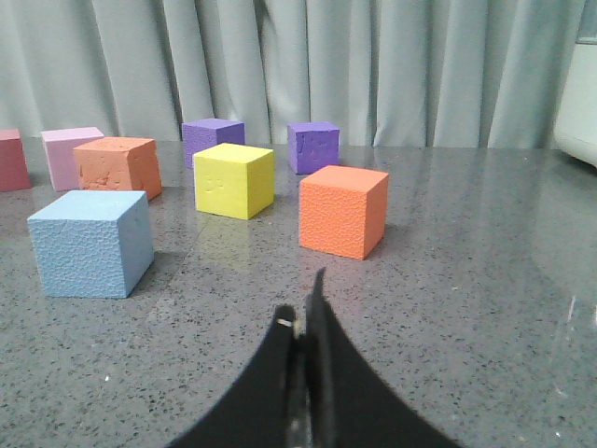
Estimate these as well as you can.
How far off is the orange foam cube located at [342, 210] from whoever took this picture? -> ~37.0 centimeters
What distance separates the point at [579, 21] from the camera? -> ~68.9 centimeters
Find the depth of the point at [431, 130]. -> ~76.8 centimeters
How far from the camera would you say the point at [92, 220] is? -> ~30.2 centimeters
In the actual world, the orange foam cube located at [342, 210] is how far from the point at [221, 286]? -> ~11.3 centimeters
